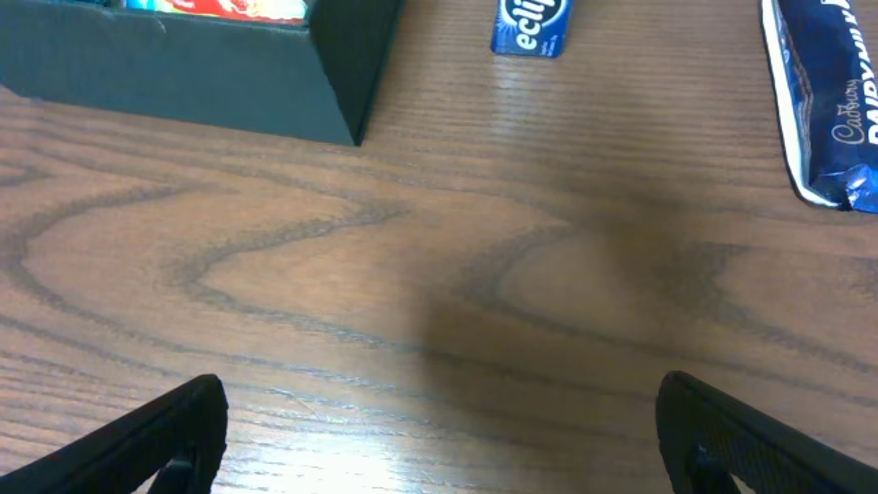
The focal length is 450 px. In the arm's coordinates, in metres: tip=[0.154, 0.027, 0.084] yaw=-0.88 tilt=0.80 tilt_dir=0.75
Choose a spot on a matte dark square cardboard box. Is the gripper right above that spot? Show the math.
Matte dark square cardboard box: at (266, 77)
Going straight down, the gripper lands at: (449, 412)
Offset right in the picture ~ -0.075 m
Offset up in the picture ~ 0.134 m
Picture right, in the arm's axes = (cos(yaw), sin(yaw)) = (cos(-0.88), sin(-0.88)) = (0.637, -0.771)
Picture up, in the arm's axes = (-sin(yaw), cos(yaw)) = (0.771, 0.637)
Move = offset right * picture right + offset up * picture up = -0.075 * (0.637, -0.771) + 0.134 * (0.771, 0.637) = (0.056, 0.143) m
Target = tip + move = (0.154, 0.027) + (0.056, 0.143) = (0.210, 0.170) m
Length of the move = sqrt(0.056**2 + 0.143**2) = 0.154 m
Lined up (within 0.02 m)? 0.154 >= 0.02, so no
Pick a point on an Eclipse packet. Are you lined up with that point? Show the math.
Eclipse packet: at (526, 28)
Going straight down, the gripper lands at: (449, 412)
Offset right in the picture ~ 0.042 m
Offset up in the picture ~ 0.184 m
Picture right, in the arm's axes = (cos(yaw), sin(yaw)) = (cos(-0.88), sin(-0.88)) = (0.637, -0.771)
Picture up, in the arm's axes = (-sin(yaw), cos(yaw)) = (0.771, 0.637)
Move = offset right * picture right + offset up * picture up = 0.042 * (0.637, -0.771) + 0.184 * (0.771, 0.637) = (0.169, 0.085) m
Target = tip + move = (0.154, 0.027) + (0.169, 0.085) = (0.323, 0.112) m
Length of the move = sqrt(0.169**2 + 0.085**2) = 0.189 m
Lined up (within 0.02 m)? 0.189 >= 0.02, so no
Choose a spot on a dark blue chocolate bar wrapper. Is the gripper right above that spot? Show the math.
Dark blue chocolate bar wrapper: at (815, 40)
Going straight down, the gripper lands at: (449, 412)
Offset right in the picture ~ 0.179 m
Offset up in the picture ~ 0.168 m
Picture right, in the arm's axes = (cos(yaw), sin(yaw)) = (cos(-0.88), sin(-0.88)) = (0.637, -0.771)
Picture up, in the arm's axes = (-sin(yaw), cos(yaw)) = (0.771, 0.637)
Move = offset right * picture right + offset up * picture up = 0.179 * (0.637, -0.771) + 0.168 * (0.771, 0.637) = (0.244, -0.031) m
Target = tip + move = (0.154, 0.027) + (0.244, -0.031) = (0.398, -0.004) m
Length of the move = sqrt(0.244**2 + (-0.031)**2) = 0.246 m
Lined up (within 0.02 m)? 0.246 >= 0.02, so no
